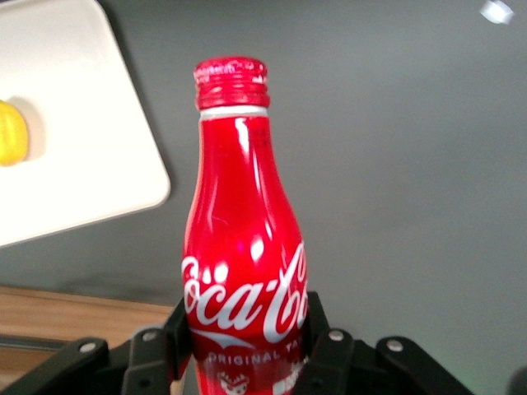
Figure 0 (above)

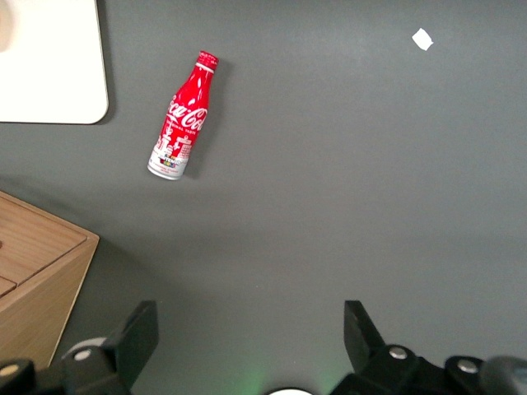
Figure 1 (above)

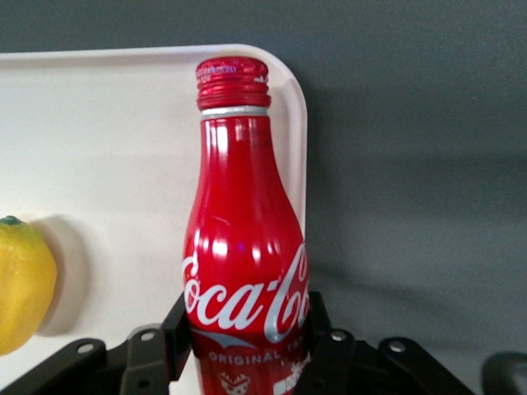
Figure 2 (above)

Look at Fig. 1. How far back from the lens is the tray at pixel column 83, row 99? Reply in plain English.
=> Its depth is about 47.9 centimeters.
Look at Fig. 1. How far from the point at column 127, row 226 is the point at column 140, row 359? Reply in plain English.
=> approx 45.9 centimeters
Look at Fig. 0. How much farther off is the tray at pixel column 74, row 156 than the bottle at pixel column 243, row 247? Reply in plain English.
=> Roughly 30.3 centimeters farther from the camera.
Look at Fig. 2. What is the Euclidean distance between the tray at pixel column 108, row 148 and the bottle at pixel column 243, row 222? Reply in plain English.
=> The distance is about 11.4 centimeters.
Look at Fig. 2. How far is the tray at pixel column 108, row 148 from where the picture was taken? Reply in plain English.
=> It's 18.0 centimeters away.
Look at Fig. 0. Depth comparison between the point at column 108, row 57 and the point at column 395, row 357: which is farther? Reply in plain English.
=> The point at column 108, row 57 is more distant.
